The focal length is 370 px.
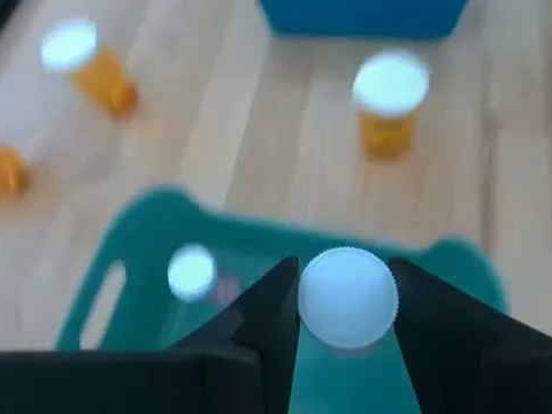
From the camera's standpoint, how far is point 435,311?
7.1 cm

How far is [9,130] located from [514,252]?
437 millimetres

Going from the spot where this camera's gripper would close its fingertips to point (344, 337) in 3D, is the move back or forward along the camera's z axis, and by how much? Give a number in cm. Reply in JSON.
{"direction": "back", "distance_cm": 2.0}

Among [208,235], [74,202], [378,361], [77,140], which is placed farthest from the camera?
[77,140]

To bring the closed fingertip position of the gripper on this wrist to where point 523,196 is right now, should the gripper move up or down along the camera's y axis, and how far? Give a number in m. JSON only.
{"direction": "up", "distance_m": 0.028}

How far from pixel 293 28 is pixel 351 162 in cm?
14.0

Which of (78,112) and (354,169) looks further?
(78,112)

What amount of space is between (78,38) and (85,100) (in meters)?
0.077

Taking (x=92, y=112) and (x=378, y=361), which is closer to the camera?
(x=378, y=361)

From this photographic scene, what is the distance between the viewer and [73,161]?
1.106ft

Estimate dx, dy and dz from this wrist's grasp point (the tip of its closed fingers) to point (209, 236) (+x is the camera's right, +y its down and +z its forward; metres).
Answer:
(-0.064, -0.001, 0.144)

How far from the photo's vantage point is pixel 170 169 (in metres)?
0.313

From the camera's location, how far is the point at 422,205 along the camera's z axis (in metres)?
0.257

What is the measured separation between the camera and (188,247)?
0.834 feet

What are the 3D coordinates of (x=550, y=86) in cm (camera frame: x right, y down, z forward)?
(21.6, -9.5, 27.1)

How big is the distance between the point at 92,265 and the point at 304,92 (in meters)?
0.208

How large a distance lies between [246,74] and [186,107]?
6.1cm

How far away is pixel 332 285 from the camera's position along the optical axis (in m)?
0.092

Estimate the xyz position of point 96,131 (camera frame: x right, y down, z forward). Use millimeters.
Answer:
(-158, -67, 346)

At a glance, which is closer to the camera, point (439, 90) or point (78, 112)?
point (439, 90)

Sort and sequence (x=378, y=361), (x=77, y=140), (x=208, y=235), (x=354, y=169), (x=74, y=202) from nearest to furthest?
(x=378, y=361) → (x=208, y=235) → (x=354, y=169) → (x=74, y=202) → (x=77, y=140)

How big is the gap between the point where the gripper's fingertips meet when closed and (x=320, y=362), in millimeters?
147

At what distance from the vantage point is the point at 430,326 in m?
0.073

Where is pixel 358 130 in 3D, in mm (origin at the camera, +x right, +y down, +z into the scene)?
(66, -61, 291)

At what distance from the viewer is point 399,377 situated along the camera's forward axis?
0.219 metres

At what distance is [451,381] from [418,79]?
0.198 metres

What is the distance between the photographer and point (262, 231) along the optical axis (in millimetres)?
228
